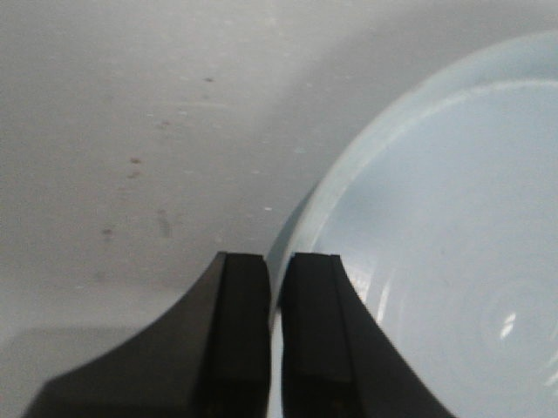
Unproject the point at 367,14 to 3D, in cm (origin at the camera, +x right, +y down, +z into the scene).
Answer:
(2.5, -5.0, 12.1)

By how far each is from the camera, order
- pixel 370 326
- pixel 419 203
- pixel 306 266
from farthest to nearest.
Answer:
pixel 419 203
pixel 306 266
pixel 370 326

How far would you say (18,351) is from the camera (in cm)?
11.8

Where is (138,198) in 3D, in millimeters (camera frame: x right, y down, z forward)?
(-39, 3, 119)

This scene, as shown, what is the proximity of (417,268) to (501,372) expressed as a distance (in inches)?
1.93

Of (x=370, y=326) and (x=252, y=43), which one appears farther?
(x=252, y=43)

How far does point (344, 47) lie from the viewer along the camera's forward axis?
122 millimetres

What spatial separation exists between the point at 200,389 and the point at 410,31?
0.108m

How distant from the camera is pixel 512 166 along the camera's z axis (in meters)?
0.138

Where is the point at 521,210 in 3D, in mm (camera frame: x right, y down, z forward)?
(79, 7, 140)

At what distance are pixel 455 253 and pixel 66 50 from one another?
12.9 centimetres

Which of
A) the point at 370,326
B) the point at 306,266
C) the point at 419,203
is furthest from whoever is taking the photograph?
the point at 419,203

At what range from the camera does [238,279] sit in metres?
0.100

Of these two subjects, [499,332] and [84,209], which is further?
[499,332]

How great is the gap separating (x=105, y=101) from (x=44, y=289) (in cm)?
5.4

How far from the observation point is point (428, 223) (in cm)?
13.7

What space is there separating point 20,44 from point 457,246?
138mm

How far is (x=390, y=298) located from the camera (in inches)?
5.44

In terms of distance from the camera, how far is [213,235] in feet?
0.404

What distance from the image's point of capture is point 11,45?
0.109 meters

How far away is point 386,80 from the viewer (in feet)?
0.411

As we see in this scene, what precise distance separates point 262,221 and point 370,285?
0.137 feet

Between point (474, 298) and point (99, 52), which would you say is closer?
point (99, 52)
